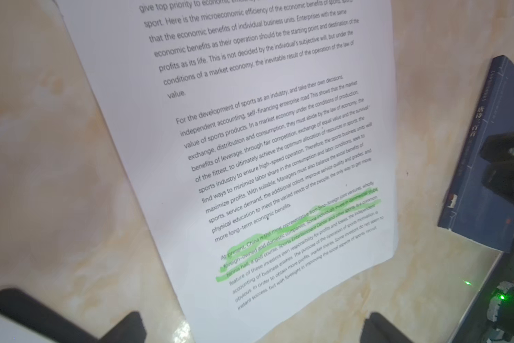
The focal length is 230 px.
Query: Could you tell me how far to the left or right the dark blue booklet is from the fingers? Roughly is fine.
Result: Right by 27 centimetres
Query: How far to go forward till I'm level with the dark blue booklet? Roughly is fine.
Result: 17 centimetres
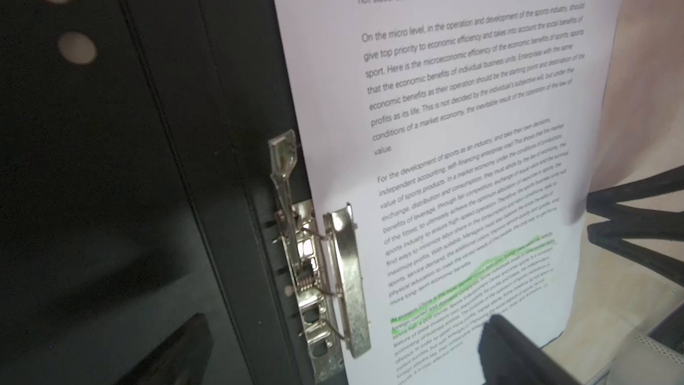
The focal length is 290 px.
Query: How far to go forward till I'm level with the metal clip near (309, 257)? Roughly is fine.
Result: 4 centimetres
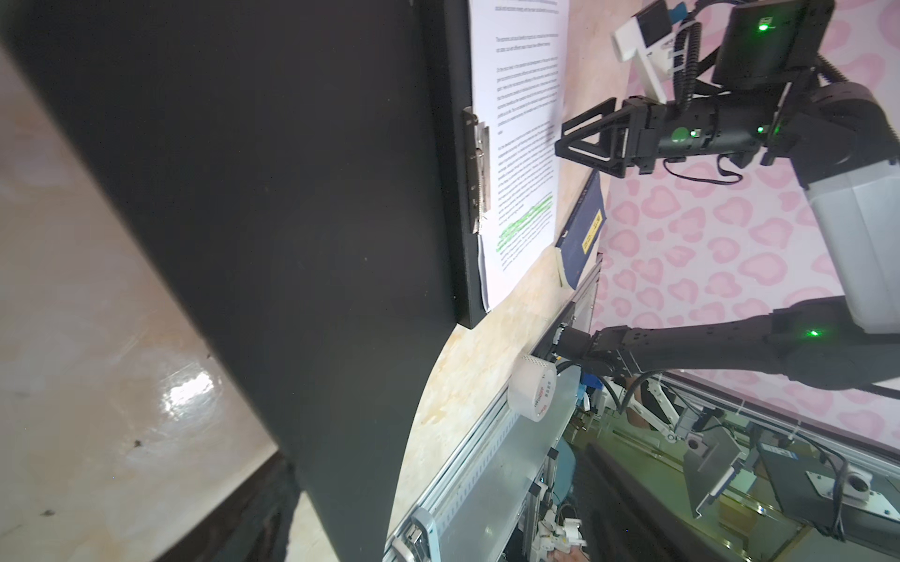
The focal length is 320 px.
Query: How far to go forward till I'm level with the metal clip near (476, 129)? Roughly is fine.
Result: 21 centimetres
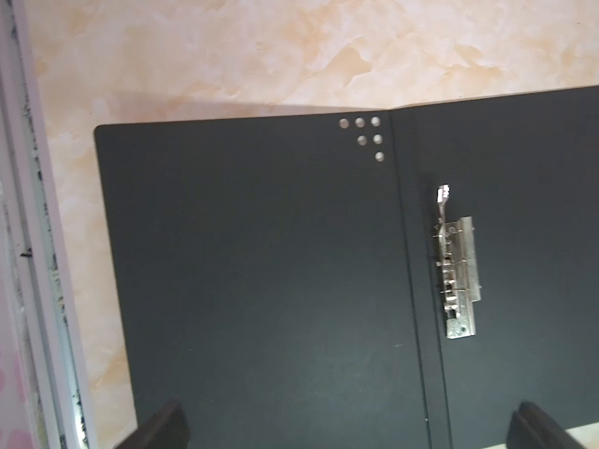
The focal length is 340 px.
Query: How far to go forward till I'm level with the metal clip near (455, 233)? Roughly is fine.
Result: 21 centimetres
